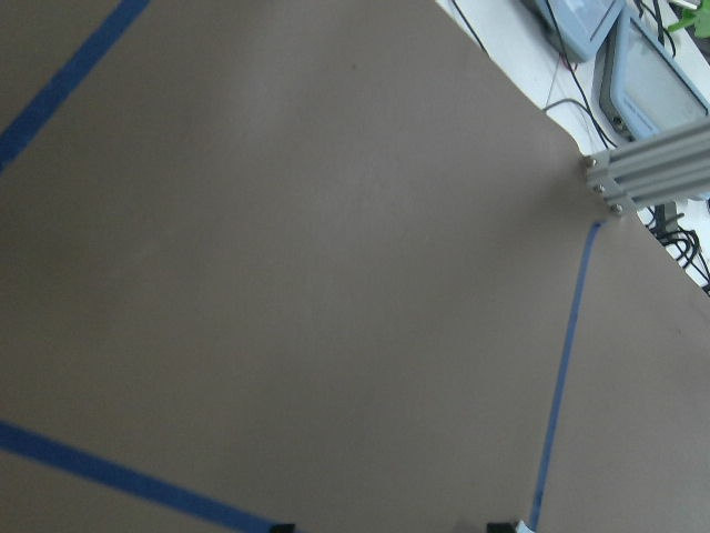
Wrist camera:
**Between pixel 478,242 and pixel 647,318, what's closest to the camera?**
Pixel 478,242.

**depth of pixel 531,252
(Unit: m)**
Roughly 0.43 m.

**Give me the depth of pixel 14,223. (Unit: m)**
Roughly 0.22 m.

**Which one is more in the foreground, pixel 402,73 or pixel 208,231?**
Pixel 208,231.

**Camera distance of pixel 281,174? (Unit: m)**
Roughly 0.30 m.

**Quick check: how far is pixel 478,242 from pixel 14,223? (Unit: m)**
Roughly 0.29 m.

